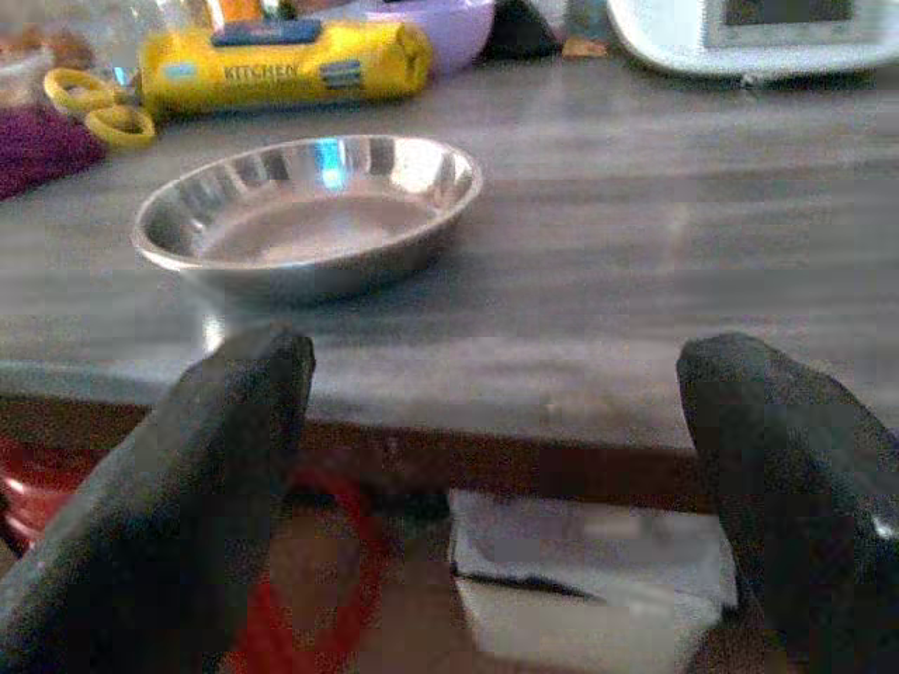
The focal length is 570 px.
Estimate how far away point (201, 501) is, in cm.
6.2
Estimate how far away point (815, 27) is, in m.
0.41
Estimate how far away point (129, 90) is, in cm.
49.8
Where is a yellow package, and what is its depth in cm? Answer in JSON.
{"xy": [274, 63], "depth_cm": 47.2}
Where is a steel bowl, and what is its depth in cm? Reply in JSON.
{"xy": [311, 211], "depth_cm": 29.5}
